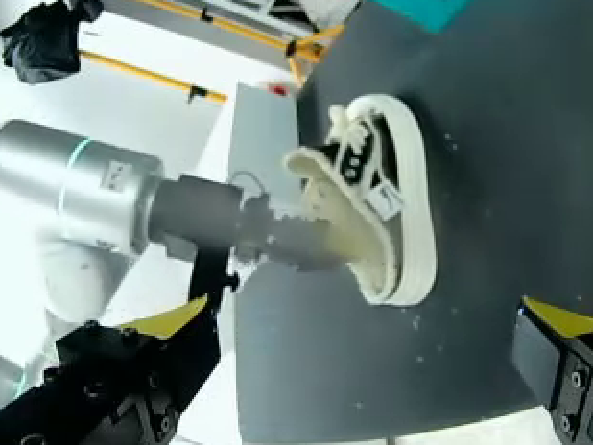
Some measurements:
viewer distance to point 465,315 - 32.7 cm
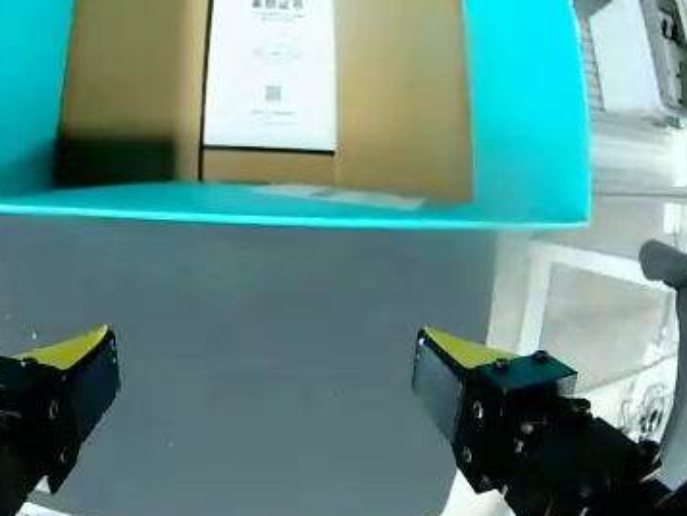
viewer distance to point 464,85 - 34.8 cm
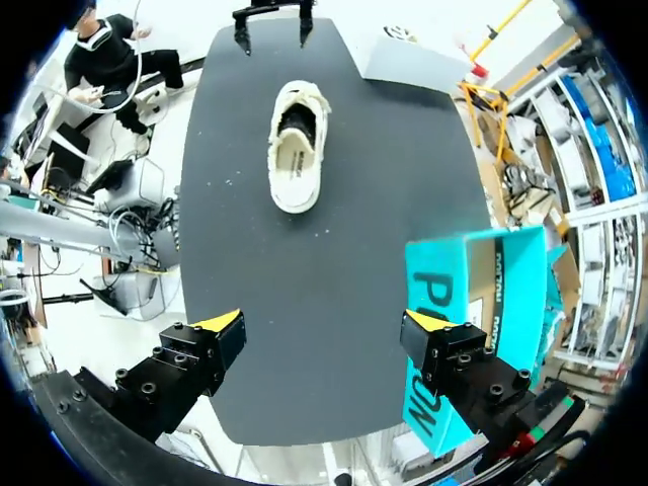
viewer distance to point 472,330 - 7.1 cm
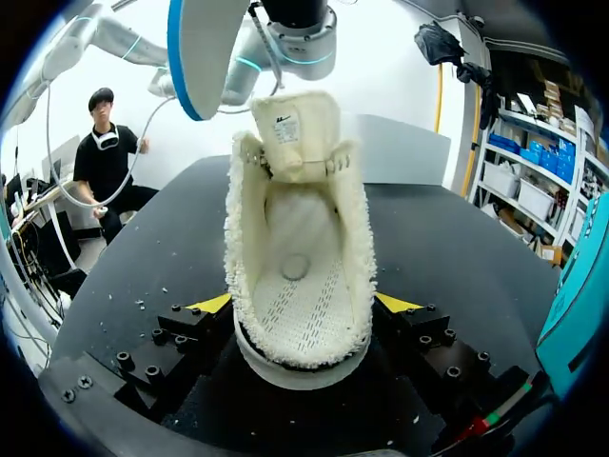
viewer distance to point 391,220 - 25.0 cm
